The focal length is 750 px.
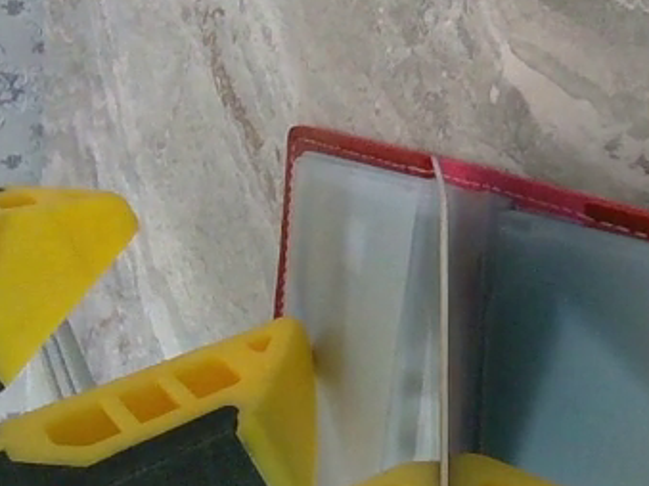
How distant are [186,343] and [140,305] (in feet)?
0.208

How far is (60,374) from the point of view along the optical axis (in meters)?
0.514

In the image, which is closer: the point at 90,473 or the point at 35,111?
the point at 90,473

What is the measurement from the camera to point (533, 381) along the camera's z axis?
0.331ft

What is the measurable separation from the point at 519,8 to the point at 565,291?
0.160 feet

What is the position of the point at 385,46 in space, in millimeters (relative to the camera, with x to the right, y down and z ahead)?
(13, -40, 152)

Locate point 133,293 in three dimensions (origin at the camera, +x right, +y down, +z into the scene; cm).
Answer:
(-8.4, 2.2, 34.9)

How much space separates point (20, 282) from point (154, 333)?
98 mm

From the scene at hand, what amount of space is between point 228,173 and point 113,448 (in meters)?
0.122

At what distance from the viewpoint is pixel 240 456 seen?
133 millimetres

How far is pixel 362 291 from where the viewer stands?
5.38 inches

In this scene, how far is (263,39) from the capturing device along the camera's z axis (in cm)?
20.6

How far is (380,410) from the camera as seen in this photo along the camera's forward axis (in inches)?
5.32

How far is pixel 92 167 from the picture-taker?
0.412m

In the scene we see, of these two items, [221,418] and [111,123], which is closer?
[221,418]

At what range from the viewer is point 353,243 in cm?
13.9

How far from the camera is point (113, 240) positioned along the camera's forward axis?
0.242 meters

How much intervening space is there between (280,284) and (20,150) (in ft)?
1.552

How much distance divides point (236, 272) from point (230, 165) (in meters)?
0.033

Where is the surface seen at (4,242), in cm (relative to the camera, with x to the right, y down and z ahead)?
(-8.8, -0.1, 22.4)

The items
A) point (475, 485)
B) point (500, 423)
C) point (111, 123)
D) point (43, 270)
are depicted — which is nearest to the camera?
point (475, 485)

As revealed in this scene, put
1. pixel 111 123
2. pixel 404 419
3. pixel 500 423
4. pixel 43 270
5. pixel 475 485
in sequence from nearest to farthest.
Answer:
1. pixel 475 485
2. pixel 500 423
3. pixel 404 419
4. pixel 43 270
5. pixel 111 123

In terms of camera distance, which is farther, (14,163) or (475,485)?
(14,163)
